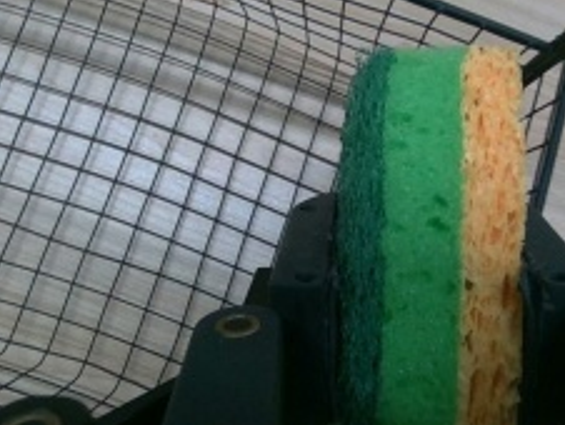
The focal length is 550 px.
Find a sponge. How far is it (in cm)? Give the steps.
Location: (428, 221)
Edges: (340, 271), (515, 277)
Apparent size = √((515 − 340)² + (277 − 271)²) = 175 px
True size ≈ 2.5 cm
Depth = focal length × true size / apparent size = 550 × 2.5 / 175 = 7.9 cm
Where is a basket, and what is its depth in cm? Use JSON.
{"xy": [98, 51], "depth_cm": 20.5}
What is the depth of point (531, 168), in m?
0.22
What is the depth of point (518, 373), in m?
0.07
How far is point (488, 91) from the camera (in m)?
0.08
